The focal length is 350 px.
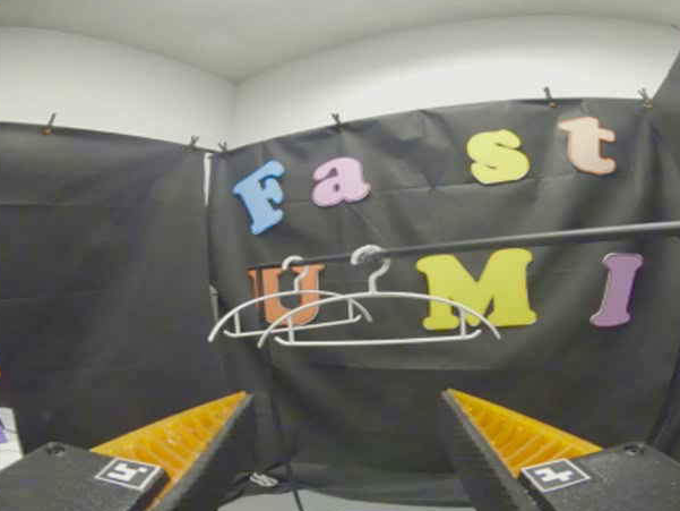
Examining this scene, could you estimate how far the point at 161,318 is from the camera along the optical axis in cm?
105.9

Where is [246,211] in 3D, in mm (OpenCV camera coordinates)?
(-360, -200, 1285)

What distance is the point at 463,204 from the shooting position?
37.21 inches

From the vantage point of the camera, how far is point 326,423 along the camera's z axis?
110.2 cm

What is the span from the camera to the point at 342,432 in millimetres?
1085

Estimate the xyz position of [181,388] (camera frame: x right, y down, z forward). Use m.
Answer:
(-0.589, 0.529, 1.066)

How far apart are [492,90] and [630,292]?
89.0cm

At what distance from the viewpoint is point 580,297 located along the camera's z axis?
778 mm

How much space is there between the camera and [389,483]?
3.430ft

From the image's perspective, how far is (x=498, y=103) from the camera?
2.987 feet

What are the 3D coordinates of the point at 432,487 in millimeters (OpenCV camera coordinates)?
(371, 1023, 1009)

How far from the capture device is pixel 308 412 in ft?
3.68

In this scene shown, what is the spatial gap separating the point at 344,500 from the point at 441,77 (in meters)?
1.92

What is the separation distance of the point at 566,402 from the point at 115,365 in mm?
1537

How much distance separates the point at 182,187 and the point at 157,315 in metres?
0.54

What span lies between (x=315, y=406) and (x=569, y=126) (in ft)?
4.58

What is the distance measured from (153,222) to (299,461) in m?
1.19

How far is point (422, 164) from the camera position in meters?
1.01
